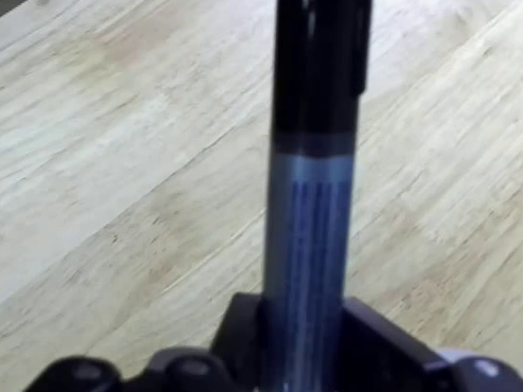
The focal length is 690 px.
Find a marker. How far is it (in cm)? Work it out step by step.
Location: (316, 198)
Endpoints: (267, 205), (351, 212)
Span in pixels = sqrt((351 - 267)^2 + (212 - 205)^2) = 84 px
Actual span: about 1.8 cm
Distance from the camera = focal length * actual span / span in pixels = 690 * 1.8 / 84 = 14.8 cm
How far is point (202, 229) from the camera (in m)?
0.423
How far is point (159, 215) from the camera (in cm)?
41.9
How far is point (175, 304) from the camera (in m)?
0.412
